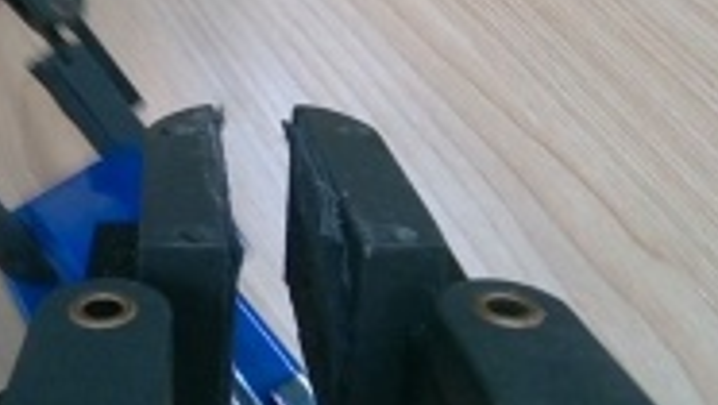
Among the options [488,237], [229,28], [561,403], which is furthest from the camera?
[229,28]

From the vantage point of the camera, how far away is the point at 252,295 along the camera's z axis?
23.5 centimetres

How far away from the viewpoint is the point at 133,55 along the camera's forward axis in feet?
0.88

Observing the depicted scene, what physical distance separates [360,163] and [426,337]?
0.067 ft

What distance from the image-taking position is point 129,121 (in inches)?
7.03

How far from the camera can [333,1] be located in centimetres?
28.5

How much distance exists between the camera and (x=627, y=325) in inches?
9.52

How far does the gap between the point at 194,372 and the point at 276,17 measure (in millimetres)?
218

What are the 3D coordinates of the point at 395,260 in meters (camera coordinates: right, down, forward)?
(0.003, 0.005, 0.074)

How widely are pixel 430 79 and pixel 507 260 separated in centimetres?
6.3

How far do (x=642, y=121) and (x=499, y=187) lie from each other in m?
0.05

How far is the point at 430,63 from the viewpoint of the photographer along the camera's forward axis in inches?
10.87

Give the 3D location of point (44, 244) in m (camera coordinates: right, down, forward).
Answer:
(-0.074, 0.010, 0.189)

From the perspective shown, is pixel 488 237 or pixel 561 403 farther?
pixel 488 237

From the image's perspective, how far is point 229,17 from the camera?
0.914 feet

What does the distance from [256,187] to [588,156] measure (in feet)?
0.32

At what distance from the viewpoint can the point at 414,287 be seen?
75 mm

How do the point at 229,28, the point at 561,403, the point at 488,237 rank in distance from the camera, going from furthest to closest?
the point at 229,28
the point at 488,237
the point at 561,403

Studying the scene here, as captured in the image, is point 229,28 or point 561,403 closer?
point 561,403

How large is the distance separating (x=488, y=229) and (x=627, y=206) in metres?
0.04

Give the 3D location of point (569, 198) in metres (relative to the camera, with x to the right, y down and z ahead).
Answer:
(0.058, -0.002, 0.258)

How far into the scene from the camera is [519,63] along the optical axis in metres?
0.28
